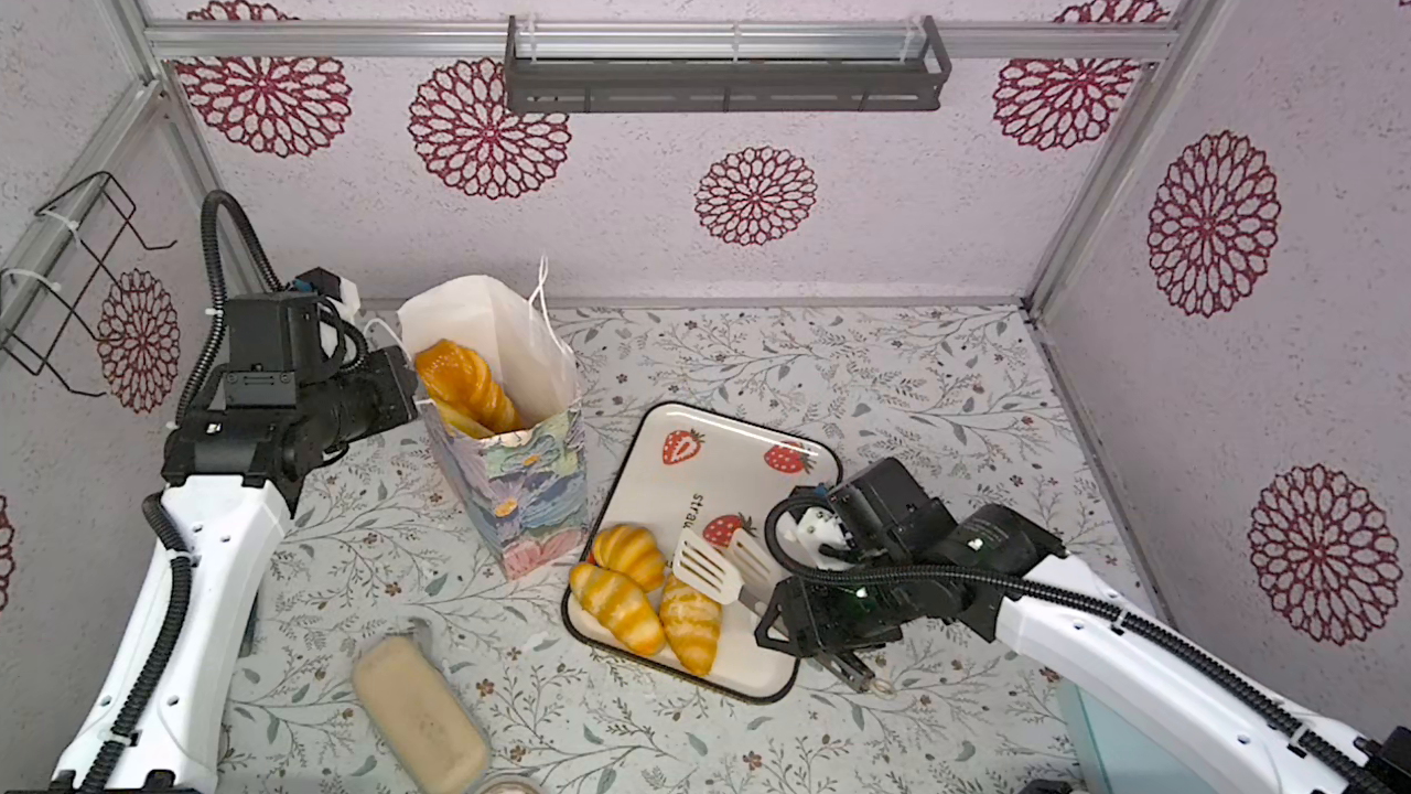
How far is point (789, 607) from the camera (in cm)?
70.5
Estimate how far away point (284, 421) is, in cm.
53.7
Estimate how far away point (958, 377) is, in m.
1.160
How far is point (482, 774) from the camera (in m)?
0.797
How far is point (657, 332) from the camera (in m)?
1.210
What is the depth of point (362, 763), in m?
0.830
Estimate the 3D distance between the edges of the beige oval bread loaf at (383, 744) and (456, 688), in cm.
8.6
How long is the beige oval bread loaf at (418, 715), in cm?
18.5
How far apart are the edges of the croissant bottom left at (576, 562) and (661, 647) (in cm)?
13.0
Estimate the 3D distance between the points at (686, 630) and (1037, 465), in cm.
52.7
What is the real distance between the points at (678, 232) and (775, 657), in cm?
60.6
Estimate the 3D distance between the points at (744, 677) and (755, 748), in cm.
6.9
